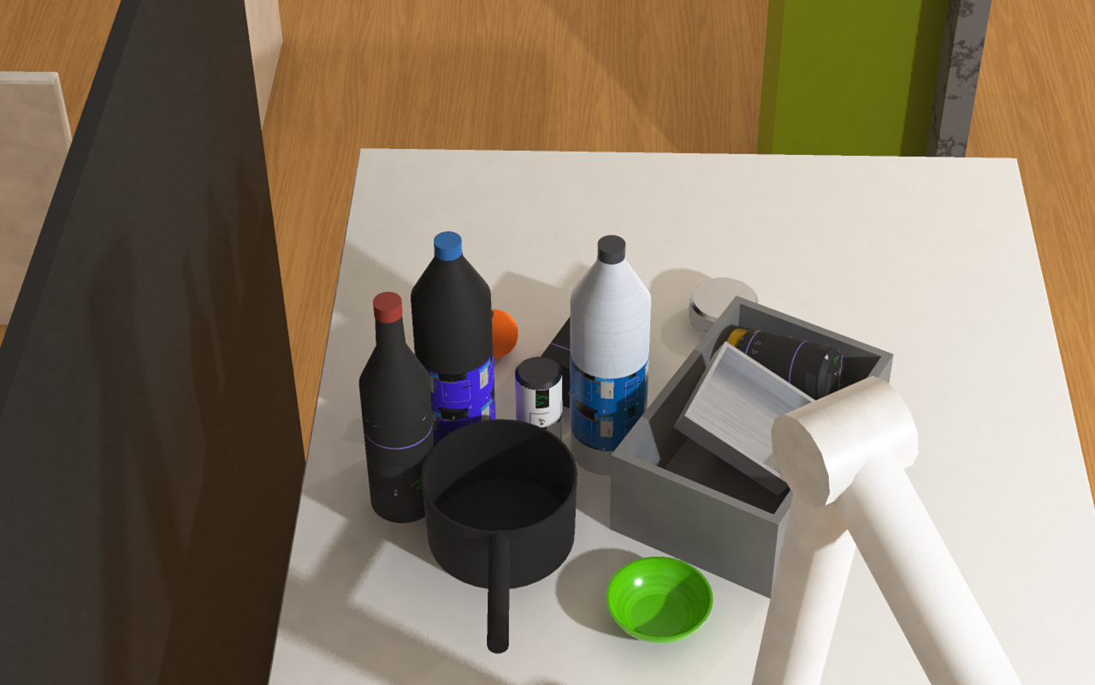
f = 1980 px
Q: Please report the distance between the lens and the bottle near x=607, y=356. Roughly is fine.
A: 2.2 m.
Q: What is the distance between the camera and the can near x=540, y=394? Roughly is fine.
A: 2.2 m.
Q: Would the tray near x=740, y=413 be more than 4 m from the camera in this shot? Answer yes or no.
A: No.
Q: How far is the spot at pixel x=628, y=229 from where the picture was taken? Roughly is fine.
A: 2.6 m.
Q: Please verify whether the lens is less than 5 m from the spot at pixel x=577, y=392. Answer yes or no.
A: Yes.
